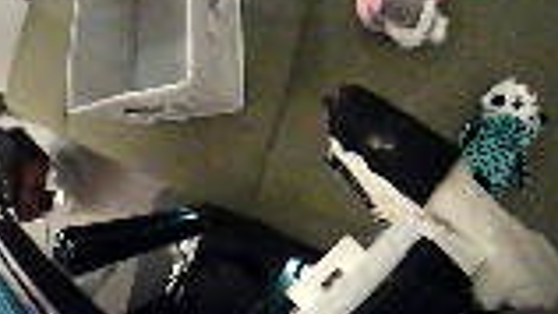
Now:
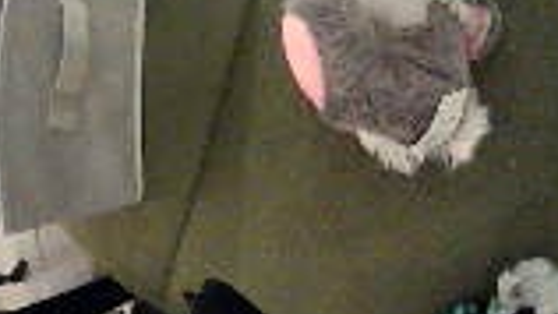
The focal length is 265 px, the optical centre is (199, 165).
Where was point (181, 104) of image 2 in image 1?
[274, 36]
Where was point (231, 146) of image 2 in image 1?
[313, 56]
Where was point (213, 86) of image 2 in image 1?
[297, 24]
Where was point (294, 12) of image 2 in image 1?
out of view
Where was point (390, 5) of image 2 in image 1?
out of view
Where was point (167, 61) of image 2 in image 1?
[260, 12]
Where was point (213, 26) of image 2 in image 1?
out of view
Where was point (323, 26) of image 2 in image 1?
out of view
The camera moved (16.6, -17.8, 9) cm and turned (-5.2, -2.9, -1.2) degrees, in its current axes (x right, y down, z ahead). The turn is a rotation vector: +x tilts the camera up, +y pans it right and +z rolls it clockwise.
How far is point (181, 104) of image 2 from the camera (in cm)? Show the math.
In image 1: (274, 36)
Lens distortion: too large to triangulate
Depth by eye ≈ 28.2 cm
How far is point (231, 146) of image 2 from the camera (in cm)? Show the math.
In image 1: (313, 56)
Lens distortion: too large to triangulate
Depth by eye ≈ 25.2 cm
